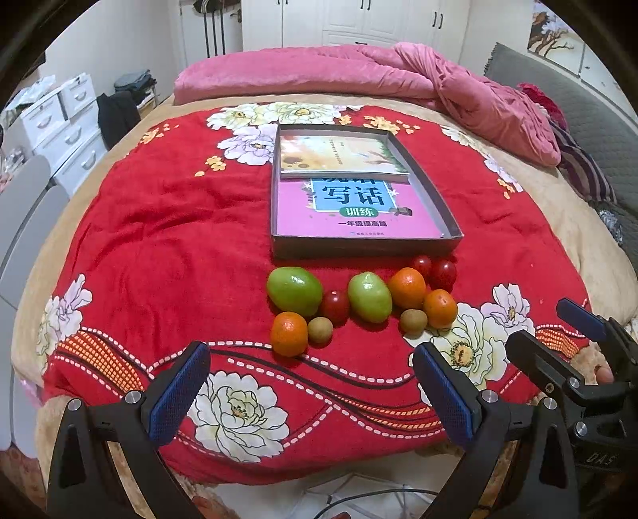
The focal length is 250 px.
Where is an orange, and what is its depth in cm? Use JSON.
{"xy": [289, 332], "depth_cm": 19.7}
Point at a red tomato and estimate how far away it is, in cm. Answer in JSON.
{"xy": [335, 303], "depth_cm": 22.5}
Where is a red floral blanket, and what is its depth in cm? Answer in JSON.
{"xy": [169, 262], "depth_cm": 24.7}
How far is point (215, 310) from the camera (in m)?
0.222
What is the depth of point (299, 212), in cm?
30.1
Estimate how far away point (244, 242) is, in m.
0.272
